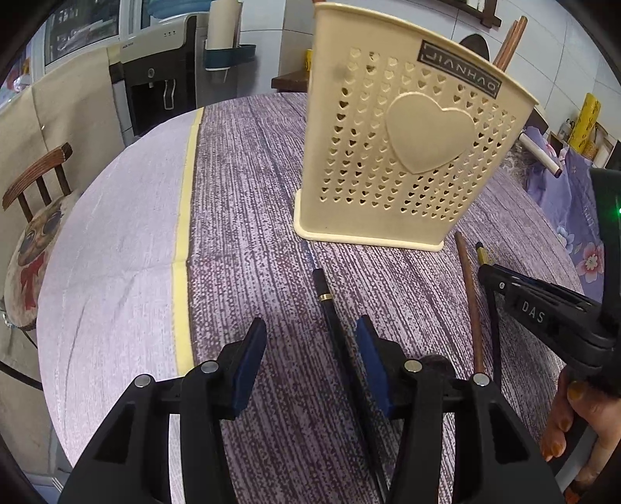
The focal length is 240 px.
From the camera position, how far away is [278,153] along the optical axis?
250mm

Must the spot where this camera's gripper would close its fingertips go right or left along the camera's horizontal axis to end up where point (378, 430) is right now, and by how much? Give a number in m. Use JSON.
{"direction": "right", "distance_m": 0.037}

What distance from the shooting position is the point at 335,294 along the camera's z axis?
152 mm

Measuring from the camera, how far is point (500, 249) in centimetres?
20.7

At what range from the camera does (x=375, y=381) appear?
0.259 ft

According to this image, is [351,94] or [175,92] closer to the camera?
[351,94]

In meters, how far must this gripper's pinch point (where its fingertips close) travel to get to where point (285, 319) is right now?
0.02

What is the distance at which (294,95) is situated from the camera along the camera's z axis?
418 millimetres

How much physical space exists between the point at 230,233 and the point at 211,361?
11.4cm

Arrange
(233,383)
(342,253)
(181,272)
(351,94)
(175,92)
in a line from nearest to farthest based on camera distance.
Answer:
1. (233,383)
2. (351,94)
3. (181,272)
4. (342,253)
5. (175,92)

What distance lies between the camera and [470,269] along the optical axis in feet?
0.59

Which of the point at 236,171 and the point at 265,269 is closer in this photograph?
the point at 265,269

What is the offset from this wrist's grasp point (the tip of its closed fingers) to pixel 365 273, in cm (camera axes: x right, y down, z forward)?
(3.8, -2.6, 3.3)

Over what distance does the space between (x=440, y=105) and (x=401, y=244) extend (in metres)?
0.11

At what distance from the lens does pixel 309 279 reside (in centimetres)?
15.6

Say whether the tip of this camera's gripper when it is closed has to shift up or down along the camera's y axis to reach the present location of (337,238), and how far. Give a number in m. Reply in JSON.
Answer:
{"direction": "up", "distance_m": 0.051}

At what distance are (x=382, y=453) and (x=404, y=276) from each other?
0.12m

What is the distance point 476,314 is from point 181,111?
816 mm

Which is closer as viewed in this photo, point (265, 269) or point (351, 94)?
point (351, 94)

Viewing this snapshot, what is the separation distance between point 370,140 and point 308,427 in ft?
0.50

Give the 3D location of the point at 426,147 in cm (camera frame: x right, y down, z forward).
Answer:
(6.4, -6.3, 11.1)

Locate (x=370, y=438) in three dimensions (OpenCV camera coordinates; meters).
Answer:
(0.032, 0.096, 0.099)

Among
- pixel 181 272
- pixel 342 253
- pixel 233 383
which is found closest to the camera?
pixel 233 383

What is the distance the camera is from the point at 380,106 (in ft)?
0.31

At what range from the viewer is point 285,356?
123mm

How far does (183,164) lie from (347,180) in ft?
0.62

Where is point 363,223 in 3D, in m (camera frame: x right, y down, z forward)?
(0.037, -0.027, 0.166)
